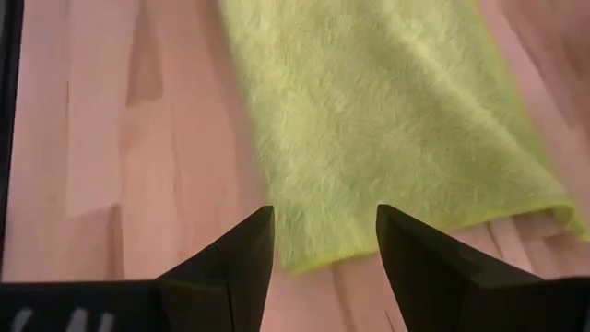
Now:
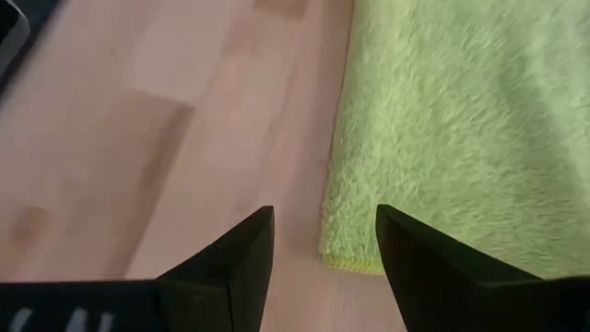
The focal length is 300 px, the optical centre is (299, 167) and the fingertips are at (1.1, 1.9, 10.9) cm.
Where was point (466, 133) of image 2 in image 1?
[361, 111]
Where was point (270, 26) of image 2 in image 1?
[145, 111]
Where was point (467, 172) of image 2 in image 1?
[375, 144]
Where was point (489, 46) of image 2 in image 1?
[351, 29]
